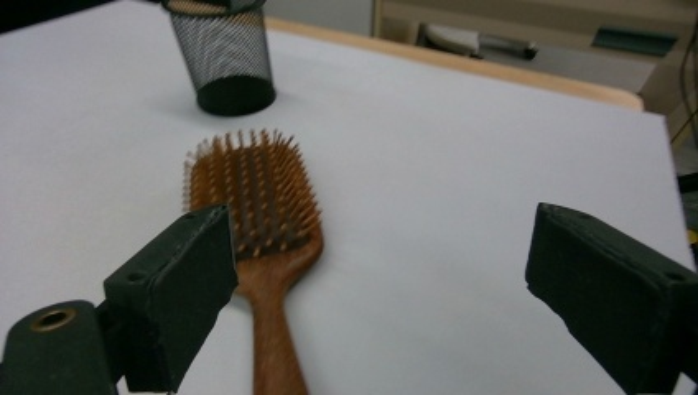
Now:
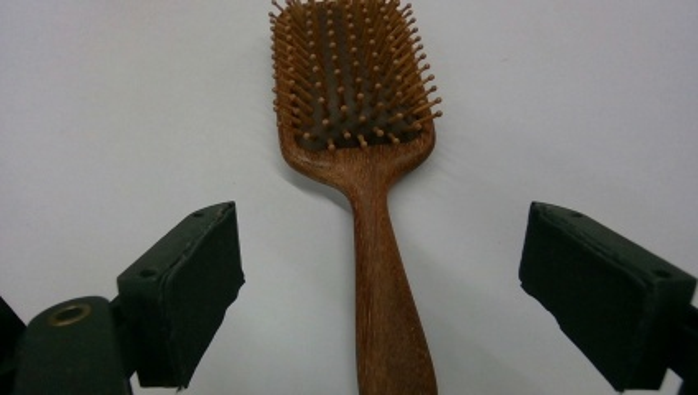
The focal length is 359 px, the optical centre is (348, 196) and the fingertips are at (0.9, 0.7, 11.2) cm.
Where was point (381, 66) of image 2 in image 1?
[268, 191]
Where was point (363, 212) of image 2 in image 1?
[260, 311]
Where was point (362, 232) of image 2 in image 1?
[259, 330]
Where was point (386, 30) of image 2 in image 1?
[272, 165]
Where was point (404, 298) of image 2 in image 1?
[295, 385]
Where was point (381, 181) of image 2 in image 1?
[275, 284]
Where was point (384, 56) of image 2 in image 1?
[270, 183]
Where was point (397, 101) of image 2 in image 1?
[286, 216]
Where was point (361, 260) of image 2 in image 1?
[258, 356]
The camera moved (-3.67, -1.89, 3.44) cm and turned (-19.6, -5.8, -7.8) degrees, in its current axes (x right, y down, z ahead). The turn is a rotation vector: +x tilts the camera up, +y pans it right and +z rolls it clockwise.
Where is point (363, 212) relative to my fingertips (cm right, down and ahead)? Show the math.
Match in image 1: (260, 311)
Lens distortion: small
Corrected for the turn = (260, 311) rotated by (19.6, 5.8, 7.8) degrees = (295, 174)
Disparity in x = 295 - 363 = -68 px
Pixels from centre = 295 - 348 = -53 px
Depth = (focal length * move right - pixels from centre * move ahead) / disparity = (359 * (-3.67) - (-53) * 3.44) / (-68) = (-1317.53 - (-182.32)) / (-68) = -1135.21 / (-68) = 16.7 cm
Right of the camera = (x - centre x) * depth / focal length = (363 - 348) * 16.7 / 359 = 0.7 cm
Down from the camera = (y - centre y) * depth / focal length = (212 - 196) * 16.7 / 359 = 0.7 cm
From the fingertips = (right, down, depth) - fingertips = (0.7, 0.7, 16.7) - (0.9, 0.7, 11.2) = (-0.2, 0.0, 5.5) cm
Between the fingers? no
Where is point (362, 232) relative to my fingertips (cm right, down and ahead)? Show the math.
Match in image 1: (259, 330)
Lens distortion: small
Corrected for the turn = (259, 330) rotated by (19.6, 5.8, 7.8) degrees = (293, 191)
Disparity in x = 293 - 362 = -69 px
Pixels from centre = 293 - 348 = -55 px
Depth = (focal length * move right - pixels from centre * move ahead) / disparity = (359 * (-3.67) - (-55) * 3.44) / (-69) = (-1317.53 - (-189.2)) / (-69) = -1128.33 / (-69) = 16.4 cm
Right of the camera = (x - centre x) * depth / focal length = (362 - 348) * 16.4 / 359 = 0.6 cm
Down from the camera = (y - centre y) * depth / focal length = (232 - 196) * 16.4 / 359 = 1.6 cm
From the fingertips = (right, down, depth) - fingertips = (0.6, 1.6, 16.4) - (0.9, 0.7, 11.2) = (-0.3, 0.9, 5.2) cm
Between the fingers? no
